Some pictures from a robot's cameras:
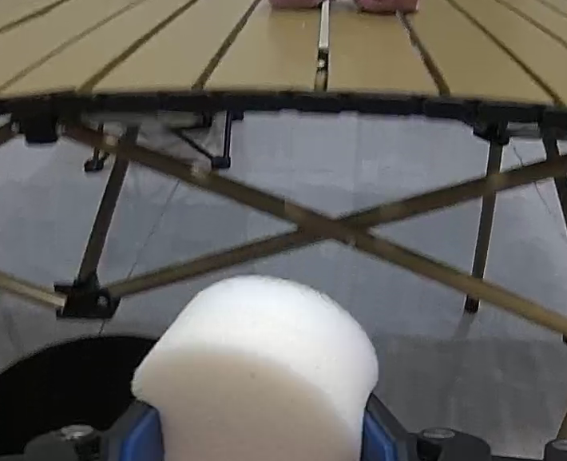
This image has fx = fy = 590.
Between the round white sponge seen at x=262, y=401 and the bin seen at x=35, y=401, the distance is 39.9 centimeters.
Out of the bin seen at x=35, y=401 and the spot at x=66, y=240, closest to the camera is the bin seen at x=35, y=401.
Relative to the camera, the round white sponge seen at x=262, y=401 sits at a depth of 11.6 centimeters.
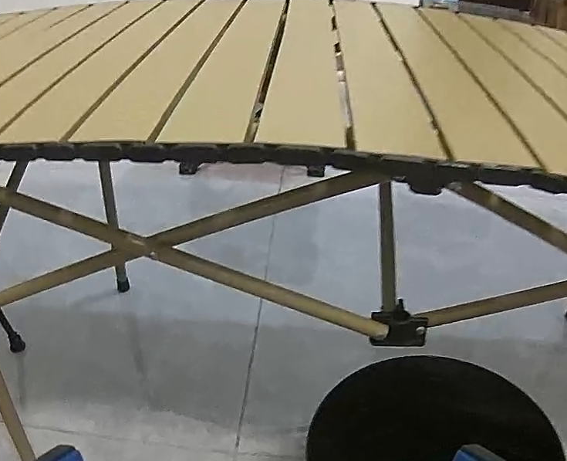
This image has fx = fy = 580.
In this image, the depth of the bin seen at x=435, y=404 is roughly 52.0 centimeters.
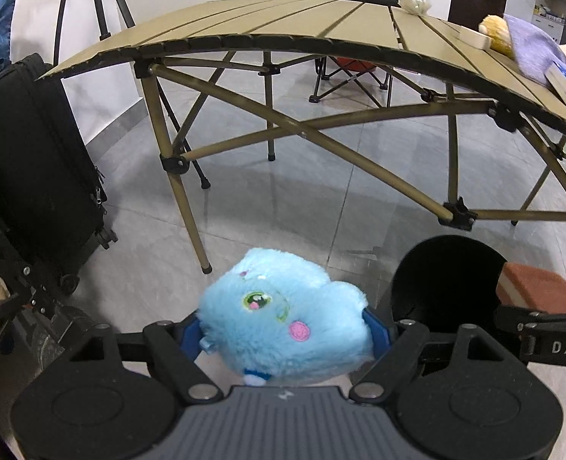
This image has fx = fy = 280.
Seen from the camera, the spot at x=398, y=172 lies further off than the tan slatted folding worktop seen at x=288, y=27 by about 65.0 centimeters.
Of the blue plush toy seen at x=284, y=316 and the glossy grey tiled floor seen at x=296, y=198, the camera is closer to the blue plush toy.
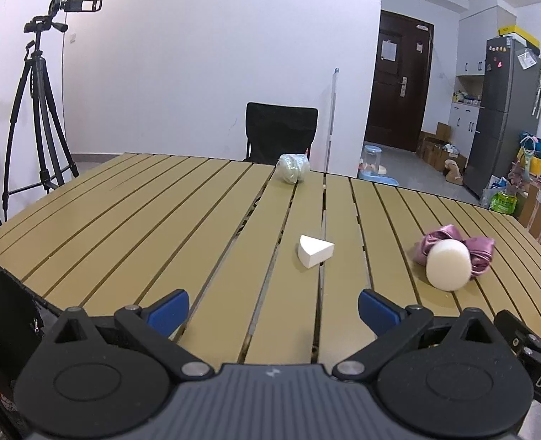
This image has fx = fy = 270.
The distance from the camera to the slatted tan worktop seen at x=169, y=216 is 39.6 centimeters.
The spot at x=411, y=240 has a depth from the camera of 38.6 centimeters.
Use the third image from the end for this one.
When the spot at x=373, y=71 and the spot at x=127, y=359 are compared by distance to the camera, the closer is the spot at x=373, y=71.
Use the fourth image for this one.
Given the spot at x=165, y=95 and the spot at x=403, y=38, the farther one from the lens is the spot at x=403, y=38.
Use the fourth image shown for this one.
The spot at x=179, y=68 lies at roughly 166.4 centimeters from the camera.
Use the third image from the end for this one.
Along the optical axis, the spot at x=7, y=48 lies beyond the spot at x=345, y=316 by 12.6 centimeters.
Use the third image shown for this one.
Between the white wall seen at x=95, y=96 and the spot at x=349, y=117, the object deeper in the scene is the white wall seen at x=95, y=96.
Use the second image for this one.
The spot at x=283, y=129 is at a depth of 35.7 centimeters.
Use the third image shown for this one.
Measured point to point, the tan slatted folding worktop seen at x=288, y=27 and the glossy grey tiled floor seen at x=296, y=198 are 58.5 centimeters apart.
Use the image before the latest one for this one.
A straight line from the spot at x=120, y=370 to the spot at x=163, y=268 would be 62.6 centimeters long.
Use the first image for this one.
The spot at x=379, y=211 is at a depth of 38.1 centimeters.
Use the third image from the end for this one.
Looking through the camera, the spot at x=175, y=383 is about 82.9 centimeters away.
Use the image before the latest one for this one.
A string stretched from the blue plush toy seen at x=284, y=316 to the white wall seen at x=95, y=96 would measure 118.9 centimeters.
